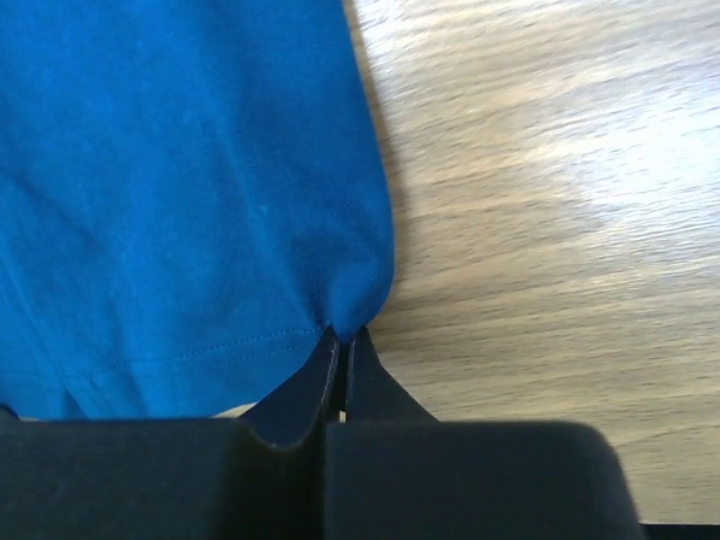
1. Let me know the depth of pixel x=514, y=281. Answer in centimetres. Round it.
13 cm
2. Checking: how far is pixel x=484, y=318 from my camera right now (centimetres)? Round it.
14 cm
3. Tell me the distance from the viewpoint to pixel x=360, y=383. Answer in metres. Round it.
0.10 m
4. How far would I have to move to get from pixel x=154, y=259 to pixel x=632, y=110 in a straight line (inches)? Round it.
6 in
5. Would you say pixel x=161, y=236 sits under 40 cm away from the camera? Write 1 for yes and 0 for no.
1
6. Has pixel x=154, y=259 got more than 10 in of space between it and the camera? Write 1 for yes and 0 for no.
0
